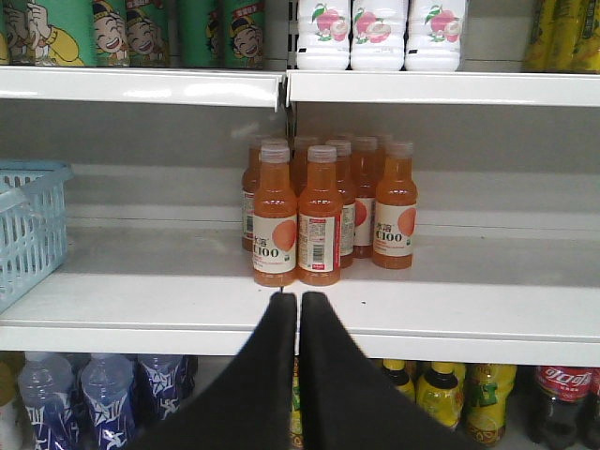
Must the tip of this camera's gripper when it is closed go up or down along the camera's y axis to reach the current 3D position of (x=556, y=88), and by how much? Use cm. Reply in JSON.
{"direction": "up", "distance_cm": 14.9}

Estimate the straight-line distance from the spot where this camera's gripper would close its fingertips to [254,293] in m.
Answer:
0.53

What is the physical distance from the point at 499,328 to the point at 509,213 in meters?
0.35

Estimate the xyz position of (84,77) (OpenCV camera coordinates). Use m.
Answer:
(-0.209, -0.132, 0.461)

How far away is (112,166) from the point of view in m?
0.85

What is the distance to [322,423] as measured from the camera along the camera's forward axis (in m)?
0.07

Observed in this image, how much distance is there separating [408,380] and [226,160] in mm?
476

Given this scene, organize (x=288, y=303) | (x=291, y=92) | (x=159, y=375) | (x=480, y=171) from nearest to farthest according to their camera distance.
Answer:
(x=288, y=303) < (x=291, y=92) < (x=159, y=375) < (x=480, y=171)

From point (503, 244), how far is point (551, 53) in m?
0.33

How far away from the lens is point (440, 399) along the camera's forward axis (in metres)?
0.65

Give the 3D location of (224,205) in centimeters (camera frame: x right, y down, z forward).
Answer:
(-13.7, -1.0, 86.9)

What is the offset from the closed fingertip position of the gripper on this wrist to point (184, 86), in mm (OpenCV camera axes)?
(-114, -154, 345)

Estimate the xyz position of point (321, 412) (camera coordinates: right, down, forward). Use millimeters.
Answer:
(3, 29, 68)

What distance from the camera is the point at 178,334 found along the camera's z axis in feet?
1.82

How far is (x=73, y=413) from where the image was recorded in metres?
0.70

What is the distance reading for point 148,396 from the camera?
75.0 cm

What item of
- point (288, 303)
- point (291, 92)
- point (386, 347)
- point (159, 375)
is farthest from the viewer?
point (159, 375)

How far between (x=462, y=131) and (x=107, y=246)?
64.4 cm

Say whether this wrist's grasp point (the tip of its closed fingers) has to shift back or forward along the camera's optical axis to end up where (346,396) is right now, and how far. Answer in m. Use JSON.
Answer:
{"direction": "back", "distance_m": 0.048}

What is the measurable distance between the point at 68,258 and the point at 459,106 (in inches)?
27.17

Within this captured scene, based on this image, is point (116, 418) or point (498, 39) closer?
point (116, 418)

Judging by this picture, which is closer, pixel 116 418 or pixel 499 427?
pixel 116 418

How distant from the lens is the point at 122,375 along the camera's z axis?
67.6 cm

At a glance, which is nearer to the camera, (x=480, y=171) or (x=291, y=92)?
(x=291, y=92)

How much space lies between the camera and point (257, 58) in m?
0.73

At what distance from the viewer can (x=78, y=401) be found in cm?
70.4

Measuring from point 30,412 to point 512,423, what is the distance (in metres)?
0.77
